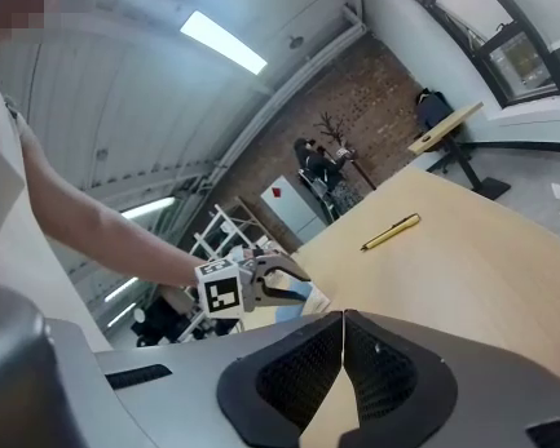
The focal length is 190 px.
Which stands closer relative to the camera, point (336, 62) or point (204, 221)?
point (336, 62)

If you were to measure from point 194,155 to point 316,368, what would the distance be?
11.796ft

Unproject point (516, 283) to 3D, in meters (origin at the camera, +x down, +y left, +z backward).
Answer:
(0.062, -0.213, -0.092)

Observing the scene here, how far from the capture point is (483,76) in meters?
0.93

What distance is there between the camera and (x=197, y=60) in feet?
5.39

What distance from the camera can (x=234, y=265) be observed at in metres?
0.33

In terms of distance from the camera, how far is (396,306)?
22.5 cm

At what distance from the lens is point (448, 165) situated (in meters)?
1.97

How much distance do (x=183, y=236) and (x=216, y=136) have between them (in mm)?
2779

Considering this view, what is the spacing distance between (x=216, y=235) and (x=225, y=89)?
8.529ft

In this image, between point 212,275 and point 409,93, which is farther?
point 409,93

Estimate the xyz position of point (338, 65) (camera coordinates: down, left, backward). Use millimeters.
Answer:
(-2484, -740, -2428)

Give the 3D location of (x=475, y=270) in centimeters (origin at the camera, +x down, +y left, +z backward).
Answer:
(5.8, -21.8, -14.8)

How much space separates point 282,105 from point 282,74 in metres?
0.49

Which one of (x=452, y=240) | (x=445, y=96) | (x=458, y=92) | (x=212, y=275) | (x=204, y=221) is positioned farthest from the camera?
(x=204, y=221)

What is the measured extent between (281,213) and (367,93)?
2299 millimetres

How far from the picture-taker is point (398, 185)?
2.178 ft

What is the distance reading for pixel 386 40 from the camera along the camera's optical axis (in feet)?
6.27

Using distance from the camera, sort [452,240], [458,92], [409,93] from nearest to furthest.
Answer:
[452,240] → [458,92] → [409,93]

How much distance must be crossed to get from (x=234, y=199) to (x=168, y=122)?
1.95 meters

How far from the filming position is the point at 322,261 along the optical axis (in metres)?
0.67

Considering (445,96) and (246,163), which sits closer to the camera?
(445,96)

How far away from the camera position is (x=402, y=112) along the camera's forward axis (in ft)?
7.44
